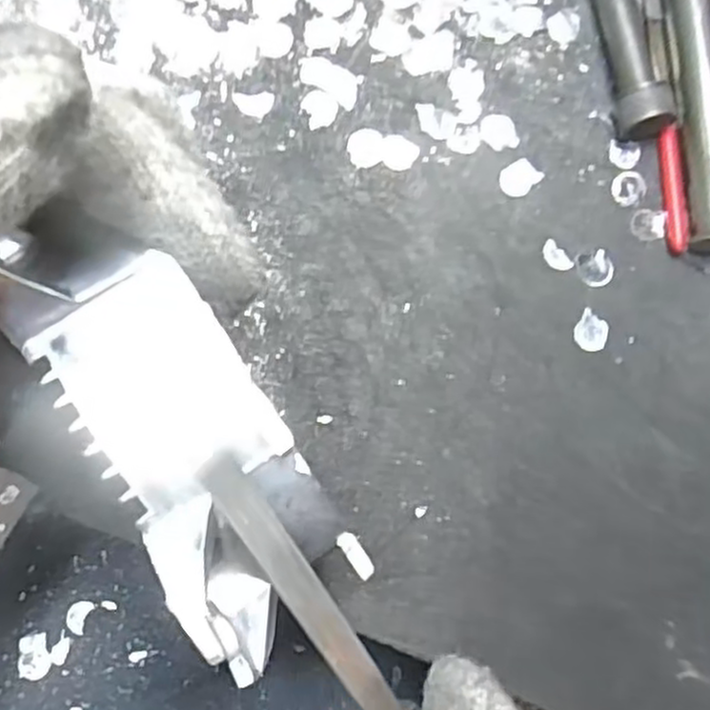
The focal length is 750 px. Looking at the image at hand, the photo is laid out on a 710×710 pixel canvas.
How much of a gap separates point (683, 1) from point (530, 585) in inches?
10.44

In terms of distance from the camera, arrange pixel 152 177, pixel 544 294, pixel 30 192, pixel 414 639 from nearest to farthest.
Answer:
1. pixel 30 192
2. pixel 152 177
3. pixel 414 639
4. pixel 544 294

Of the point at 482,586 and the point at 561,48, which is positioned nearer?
the point at 482,586

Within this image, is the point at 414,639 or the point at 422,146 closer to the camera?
the point at 414,639

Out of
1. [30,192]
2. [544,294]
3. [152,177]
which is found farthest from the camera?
[544,294]

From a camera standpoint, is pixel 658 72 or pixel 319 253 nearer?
pixel 319 253

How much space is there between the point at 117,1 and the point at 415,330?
0.189m

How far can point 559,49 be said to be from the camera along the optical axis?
1.169ft

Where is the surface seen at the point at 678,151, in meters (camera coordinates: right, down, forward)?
(0.144, -0.090, 0.349)

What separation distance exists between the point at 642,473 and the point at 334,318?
0.149 m

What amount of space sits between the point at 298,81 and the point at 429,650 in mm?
244

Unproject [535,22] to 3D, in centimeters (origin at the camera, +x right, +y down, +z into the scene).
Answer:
(8.1, -15.1, 35.5)

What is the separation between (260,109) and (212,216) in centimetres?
17.2

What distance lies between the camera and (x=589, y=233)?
1.124 ft

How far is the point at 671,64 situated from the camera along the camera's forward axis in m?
0.357

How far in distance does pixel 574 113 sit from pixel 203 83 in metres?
0.166

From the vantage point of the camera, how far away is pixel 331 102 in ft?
1.087

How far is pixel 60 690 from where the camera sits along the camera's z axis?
32.9cm

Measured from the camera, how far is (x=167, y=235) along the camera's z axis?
167mm

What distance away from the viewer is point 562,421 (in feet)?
1.076

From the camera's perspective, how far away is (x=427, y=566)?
304 millimetres

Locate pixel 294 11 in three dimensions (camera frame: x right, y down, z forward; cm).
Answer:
(-2.7, -14.9, 33.5)

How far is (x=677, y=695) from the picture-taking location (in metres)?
0.312
